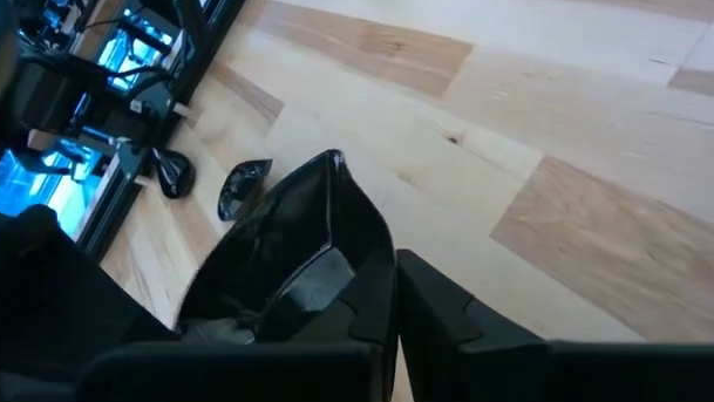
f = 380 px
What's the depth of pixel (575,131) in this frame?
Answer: 6.7 inches
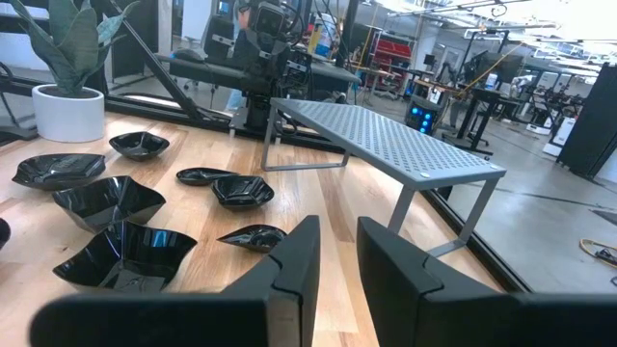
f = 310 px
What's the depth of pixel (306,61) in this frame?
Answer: 22.9 inches
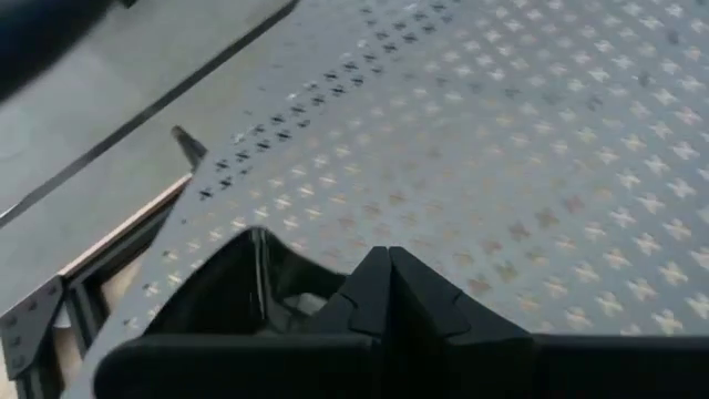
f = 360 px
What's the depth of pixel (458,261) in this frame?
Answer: 5.4 inches
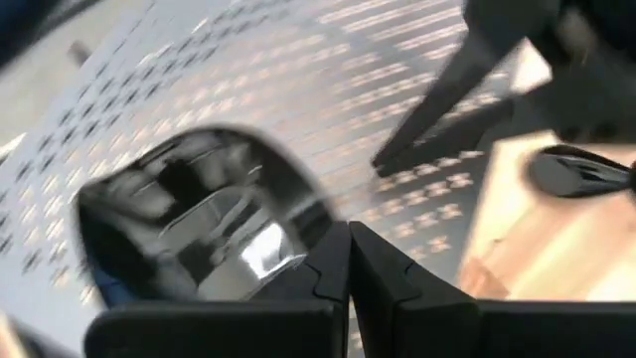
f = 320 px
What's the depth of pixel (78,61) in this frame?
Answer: 12.8 inches
